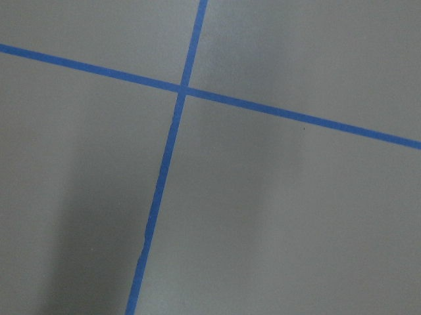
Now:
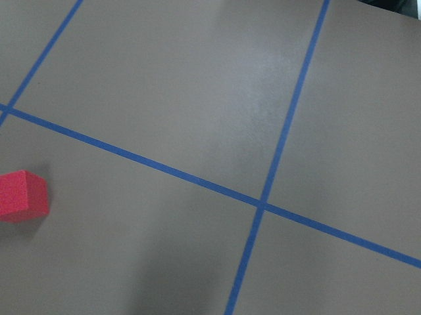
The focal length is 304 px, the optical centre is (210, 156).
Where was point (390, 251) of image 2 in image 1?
[319, 122]
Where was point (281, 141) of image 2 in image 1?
[200, 19]
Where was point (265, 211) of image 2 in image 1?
[187, 96]
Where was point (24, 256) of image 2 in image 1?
out of view
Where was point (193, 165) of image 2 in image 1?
[102, 56]
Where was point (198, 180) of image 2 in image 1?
[109, 73]
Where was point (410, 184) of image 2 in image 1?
[339, 51]
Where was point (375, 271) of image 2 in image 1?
[305, 143]
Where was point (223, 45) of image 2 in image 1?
out of view
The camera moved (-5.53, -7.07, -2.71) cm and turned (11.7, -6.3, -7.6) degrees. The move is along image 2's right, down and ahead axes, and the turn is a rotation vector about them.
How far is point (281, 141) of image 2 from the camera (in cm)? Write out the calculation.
In image 1: (200, 19)
Lens distortion: small
Without the rotation = (200, 19) rotated by (-11.7, 6.3, 7.6) degrees = (246, 90)
Shift in y = 90 - 141 = -51 px
Pixels from centre = 90 - 156 = -66 px
Depth = (focal length · move down - pixels from centre · move ahead) / shift = (304 · (-7.07) - (-66) · (-2.71)) / (-51) = (-2149.28 - 178.86) / (-51) = -2328.14 / (-51) = 45.6 cm
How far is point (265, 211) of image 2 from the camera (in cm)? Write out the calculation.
In image 1: (187, 96)
Lens distortion: small
Without the rotation = (187, 96) rotated by (-11.7, 6.3, 7.6) degrees = (225, 159)
Shift in y = 159 - 211 = -52 px
Pixels from centre = 159 - 156 = 3 px
Depth = (focal length · move down - pixels from centre · move ahead) / shift = (304 · (-7.07) - 3 · (-2.71)) / (-52) = (-2149.28 - (-8.13)) / (-52) = -2141.15 / (-52) = 41.2 cm
